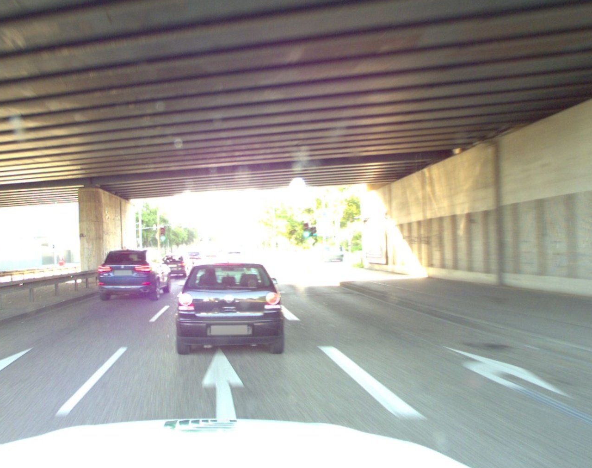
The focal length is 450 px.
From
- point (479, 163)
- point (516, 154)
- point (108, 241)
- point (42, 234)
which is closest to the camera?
point (516, 154)

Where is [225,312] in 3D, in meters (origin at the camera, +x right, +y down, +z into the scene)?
(-1.00, 1.07, 6.09)

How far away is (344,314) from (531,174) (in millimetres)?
6749

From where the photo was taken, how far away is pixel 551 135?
523 inches

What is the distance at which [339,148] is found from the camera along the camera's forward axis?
58.3ft

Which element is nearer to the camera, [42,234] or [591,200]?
[591,200]

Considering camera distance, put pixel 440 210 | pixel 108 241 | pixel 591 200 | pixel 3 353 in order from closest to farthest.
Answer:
pixel 3 353, pixel 591 200, pixel 440 210, pixel 108 241

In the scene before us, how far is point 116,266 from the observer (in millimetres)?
13057

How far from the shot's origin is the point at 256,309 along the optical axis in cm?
618

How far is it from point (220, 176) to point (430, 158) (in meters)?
9.48

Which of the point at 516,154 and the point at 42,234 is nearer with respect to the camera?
the point at 516,154

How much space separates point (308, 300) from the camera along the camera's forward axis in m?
14.2

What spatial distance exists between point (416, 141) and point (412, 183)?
465 cm

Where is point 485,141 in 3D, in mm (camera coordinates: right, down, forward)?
(5458, -2744, 15390)

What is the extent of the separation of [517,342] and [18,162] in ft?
52.4

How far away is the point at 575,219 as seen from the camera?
41.0ft

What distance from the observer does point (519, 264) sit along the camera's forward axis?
14621mm

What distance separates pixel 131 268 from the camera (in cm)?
1322

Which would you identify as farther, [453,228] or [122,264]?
[453,228]

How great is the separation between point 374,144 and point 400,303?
6.97 metres

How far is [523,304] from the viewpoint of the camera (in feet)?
37.0

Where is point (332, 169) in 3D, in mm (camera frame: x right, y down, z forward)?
(1474, -3020, 22543)

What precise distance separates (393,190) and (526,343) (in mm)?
17069
